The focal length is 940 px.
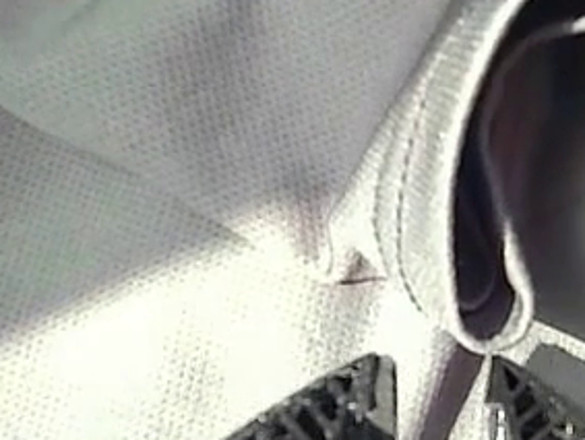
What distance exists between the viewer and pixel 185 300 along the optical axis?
0.520ft

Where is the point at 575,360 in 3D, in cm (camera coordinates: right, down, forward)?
(4.9, 2.4, 15.8)

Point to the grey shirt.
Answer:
(158,211)

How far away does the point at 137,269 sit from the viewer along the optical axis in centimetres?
15.9

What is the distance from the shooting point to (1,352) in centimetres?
16.0

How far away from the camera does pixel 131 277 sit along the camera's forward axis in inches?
6.28

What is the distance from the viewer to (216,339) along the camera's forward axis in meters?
0.158

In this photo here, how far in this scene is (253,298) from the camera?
15.7 cm

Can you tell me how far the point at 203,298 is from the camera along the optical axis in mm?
158

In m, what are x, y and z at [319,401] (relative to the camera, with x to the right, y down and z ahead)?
(0.004, 0.024, 0.126)

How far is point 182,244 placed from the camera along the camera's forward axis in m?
0.158
